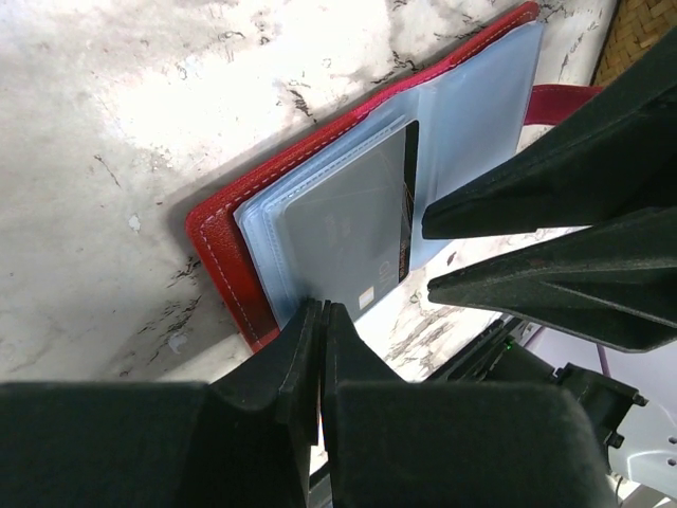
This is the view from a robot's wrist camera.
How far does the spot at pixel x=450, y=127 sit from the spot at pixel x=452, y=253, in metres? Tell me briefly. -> Somewhere around 0.106 metres.
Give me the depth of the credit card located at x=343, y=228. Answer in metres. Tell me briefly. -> Looks like 0.141 metres.
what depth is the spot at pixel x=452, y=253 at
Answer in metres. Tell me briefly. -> About 0.247 metres from the camera.
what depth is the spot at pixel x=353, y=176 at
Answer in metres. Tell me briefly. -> It's roughly 0.131 metres from the lens.
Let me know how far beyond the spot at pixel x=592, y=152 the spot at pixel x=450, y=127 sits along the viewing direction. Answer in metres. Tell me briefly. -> 0.021 metres, approximately.
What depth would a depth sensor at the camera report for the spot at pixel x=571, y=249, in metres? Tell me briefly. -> The camera is 0.122 metres from the spot at pixel x=571, y=249.
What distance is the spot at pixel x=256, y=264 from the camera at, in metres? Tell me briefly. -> Its depth is about 0.119 metres.
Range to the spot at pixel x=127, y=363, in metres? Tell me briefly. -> 0.116 metres.
